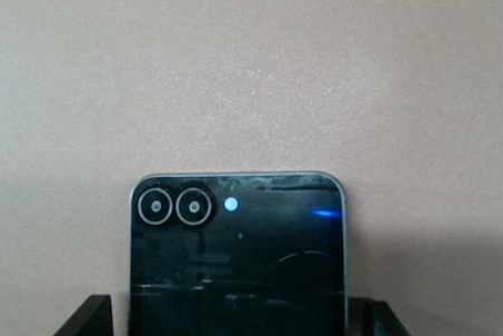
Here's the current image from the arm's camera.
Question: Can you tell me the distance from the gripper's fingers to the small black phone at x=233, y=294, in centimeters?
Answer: 2.8cm

